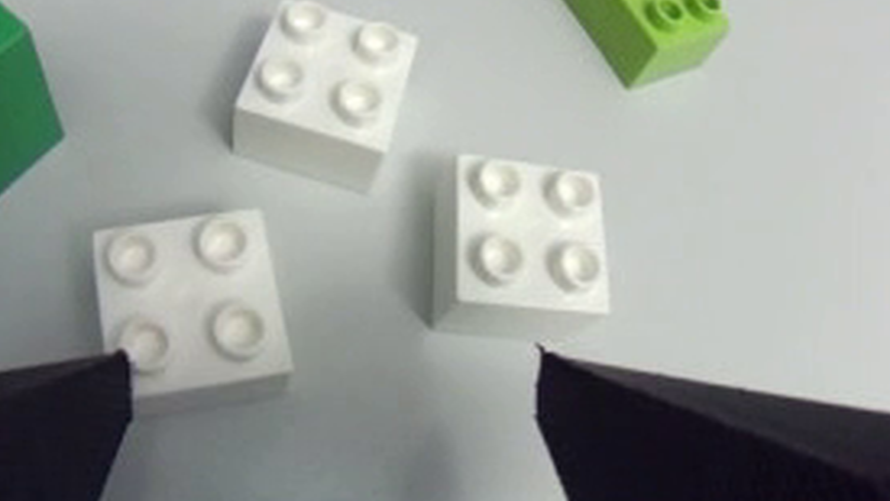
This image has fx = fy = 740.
The distance from the camera to the white brick located at (318, 105) is 5.7 in.
To fit around the white brick located at (318, 105), the fingers should spread 1.2 in.
